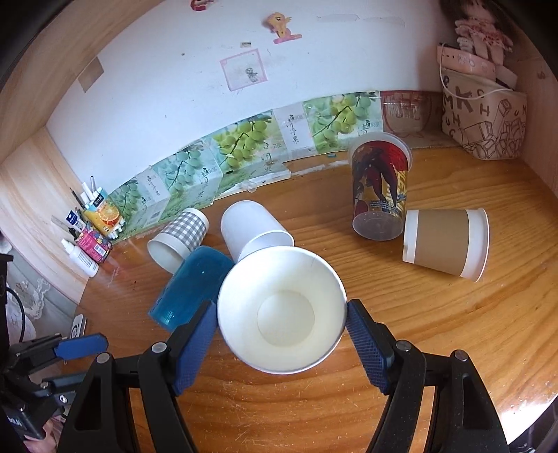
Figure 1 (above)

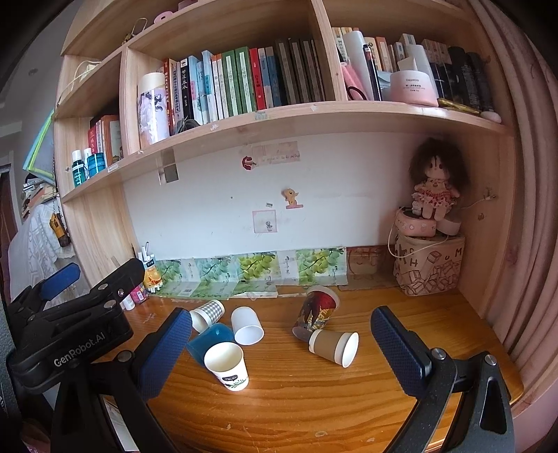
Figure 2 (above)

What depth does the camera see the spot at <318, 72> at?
Depth: 13.1 inches.
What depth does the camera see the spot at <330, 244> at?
25.4 inches from the camera.
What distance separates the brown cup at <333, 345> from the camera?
Roughly 14.2 inches.
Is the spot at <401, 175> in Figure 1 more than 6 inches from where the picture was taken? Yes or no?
yes
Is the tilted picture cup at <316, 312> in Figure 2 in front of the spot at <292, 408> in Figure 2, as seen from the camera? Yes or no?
no
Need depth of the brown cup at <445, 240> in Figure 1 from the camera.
Roughly 5.8 inches from the viewpoint.
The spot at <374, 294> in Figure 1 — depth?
Roughly 7.6 inches from the viewpoint.
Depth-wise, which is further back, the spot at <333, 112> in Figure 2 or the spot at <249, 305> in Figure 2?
The spot at <249, 305> in Figure 2 is farther.
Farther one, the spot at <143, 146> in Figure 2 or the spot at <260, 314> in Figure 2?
I think the spot at <260, 314> in Figure 2.
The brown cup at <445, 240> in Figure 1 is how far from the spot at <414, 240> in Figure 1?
Around 1.2 inches, point to point.
